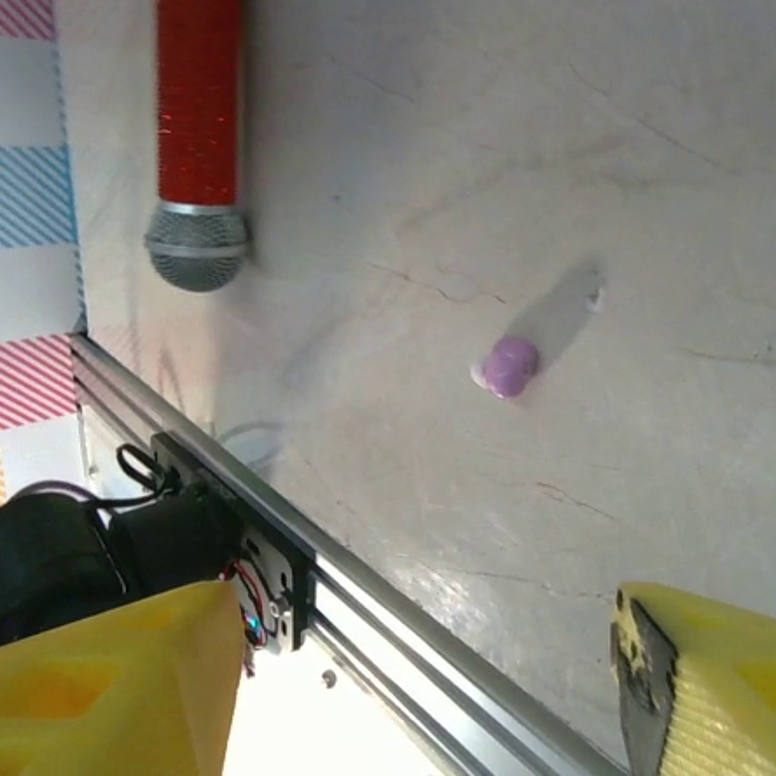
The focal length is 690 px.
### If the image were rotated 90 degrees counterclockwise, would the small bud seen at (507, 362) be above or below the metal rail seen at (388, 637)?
Above.

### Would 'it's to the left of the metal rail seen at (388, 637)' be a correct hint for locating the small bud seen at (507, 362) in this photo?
No.

